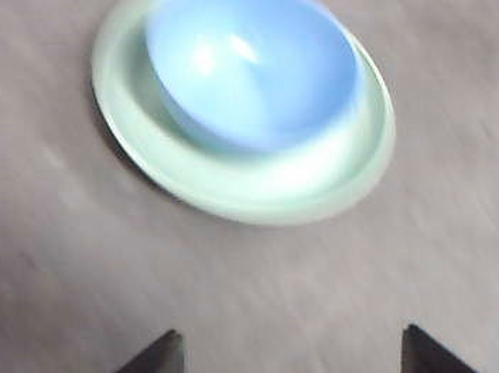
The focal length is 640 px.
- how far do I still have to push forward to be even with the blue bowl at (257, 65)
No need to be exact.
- 35cm
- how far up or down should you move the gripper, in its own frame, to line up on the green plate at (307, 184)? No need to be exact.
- down: 7cm
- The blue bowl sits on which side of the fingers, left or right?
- left
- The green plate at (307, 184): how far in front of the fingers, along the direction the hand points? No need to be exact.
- 30cm
